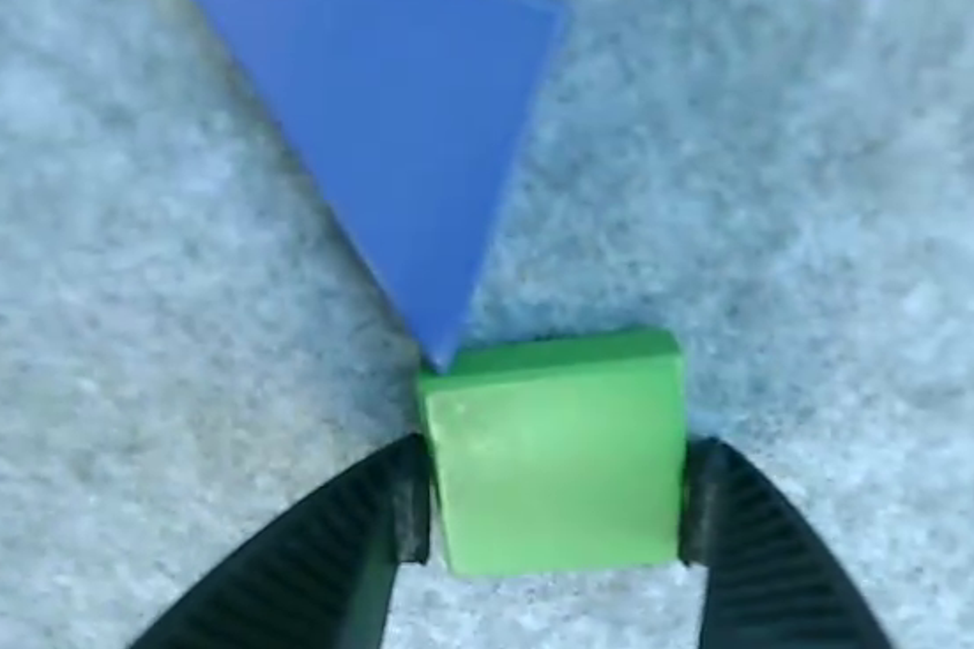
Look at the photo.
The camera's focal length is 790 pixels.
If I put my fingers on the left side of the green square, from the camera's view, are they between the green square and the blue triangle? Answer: Yes.
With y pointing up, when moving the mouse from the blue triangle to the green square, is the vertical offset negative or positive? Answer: Negative.
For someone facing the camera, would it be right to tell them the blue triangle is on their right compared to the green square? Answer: Yes.
